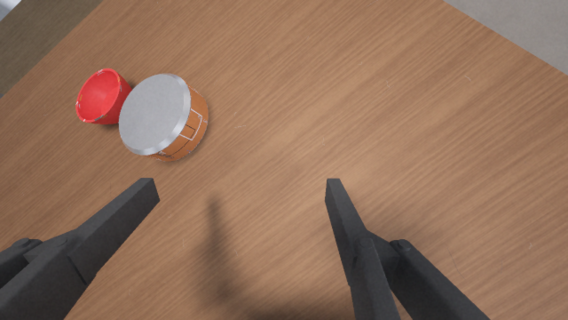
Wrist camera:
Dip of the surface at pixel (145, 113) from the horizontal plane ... 0°
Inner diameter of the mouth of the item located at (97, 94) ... 0.064 m
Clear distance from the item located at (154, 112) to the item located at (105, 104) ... 0.028 m
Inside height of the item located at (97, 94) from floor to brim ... 0.021 m
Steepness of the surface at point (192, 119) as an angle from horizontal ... 89°
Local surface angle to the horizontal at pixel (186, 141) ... 90°
